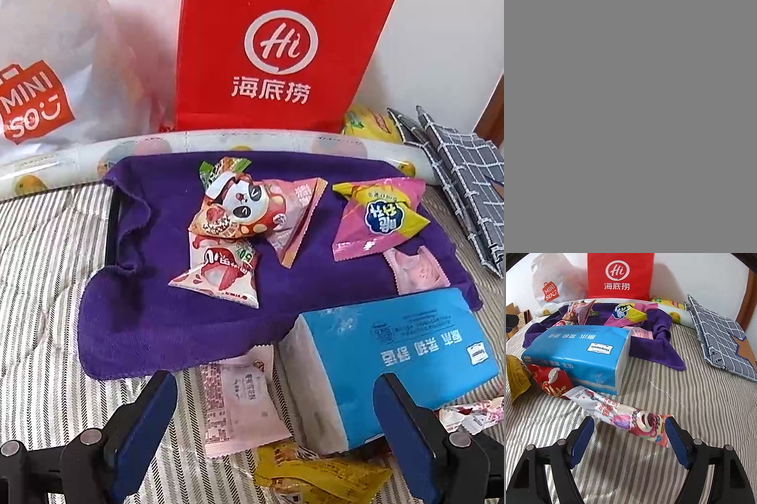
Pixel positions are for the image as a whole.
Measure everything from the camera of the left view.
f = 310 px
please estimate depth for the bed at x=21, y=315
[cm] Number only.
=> 20.4
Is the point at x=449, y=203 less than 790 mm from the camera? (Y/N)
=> Y
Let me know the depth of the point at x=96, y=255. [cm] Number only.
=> 25.4
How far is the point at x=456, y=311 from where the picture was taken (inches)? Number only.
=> 7.7
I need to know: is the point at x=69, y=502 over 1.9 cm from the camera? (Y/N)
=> Y
